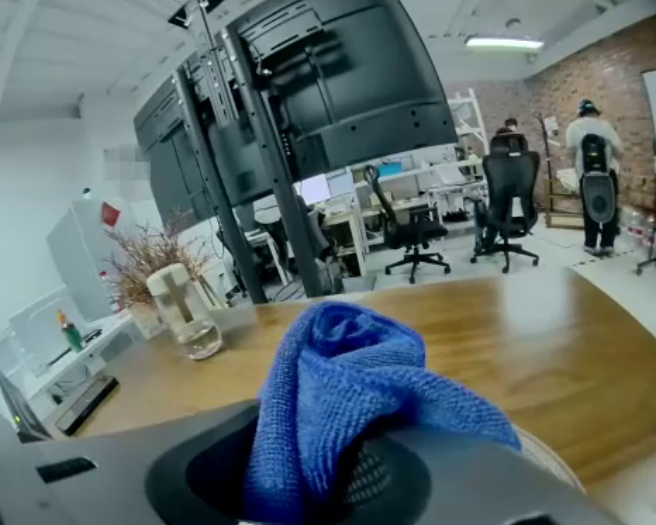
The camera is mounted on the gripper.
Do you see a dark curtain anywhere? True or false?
false
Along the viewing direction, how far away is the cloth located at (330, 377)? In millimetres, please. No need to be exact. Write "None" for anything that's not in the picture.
81
